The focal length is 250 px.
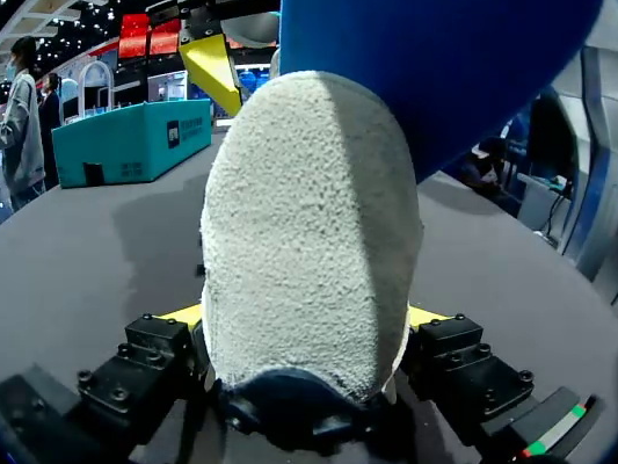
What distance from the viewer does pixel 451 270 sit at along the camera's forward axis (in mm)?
191

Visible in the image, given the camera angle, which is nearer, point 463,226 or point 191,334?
point 191,334

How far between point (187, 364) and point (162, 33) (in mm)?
6171

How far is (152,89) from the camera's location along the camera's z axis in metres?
4.186

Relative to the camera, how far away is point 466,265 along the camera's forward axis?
19.8 centimetres

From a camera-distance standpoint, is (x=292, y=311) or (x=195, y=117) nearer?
(x=292, y=311)

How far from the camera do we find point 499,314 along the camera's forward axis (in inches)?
5.48

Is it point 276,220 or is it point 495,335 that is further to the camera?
point 495,335

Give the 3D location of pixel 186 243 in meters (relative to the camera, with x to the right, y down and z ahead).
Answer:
(-0.117, 0.012, 0.214)

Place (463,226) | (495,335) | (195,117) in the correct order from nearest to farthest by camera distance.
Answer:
(495,335) < (463,226) < (195,117)

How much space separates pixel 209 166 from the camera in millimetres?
455

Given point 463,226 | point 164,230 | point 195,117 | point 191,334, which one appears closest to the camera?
point 191,334

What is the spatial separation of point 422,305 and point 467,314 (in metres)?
0.037

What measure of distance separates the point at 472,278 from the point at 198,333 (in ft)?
0.688

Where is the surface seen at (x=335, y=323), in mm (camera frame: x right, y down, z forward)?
(5, 19, 47)

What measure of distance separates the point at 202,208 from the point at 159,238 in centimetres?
7.9

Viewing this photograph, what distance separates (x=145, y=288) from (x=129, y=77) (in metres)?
6.454

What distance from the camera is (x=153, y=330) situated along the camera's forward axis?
6.3 cm

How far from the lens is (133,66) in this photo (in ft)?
11.675

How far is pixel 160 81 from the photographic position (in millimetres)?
4147

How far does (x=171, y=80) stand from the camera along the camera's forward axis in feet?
13.775

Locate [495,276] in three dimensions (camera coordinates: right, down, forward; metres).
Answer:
(0.175, 0.045, 0.180)

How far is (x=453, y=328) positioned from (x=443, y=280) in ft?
0.427
